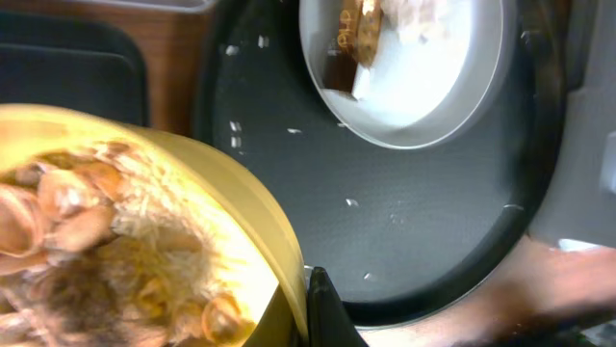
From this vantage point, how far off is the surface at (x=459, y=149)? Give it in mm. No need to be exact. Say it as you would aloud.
Two hundred ninety-eight millimetres

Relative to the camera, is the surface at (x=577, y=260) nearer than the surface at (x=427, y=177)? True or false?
False

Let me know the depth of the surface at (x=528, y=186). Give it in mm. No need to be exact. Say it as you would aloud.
Three hundred thirty-four millimetres

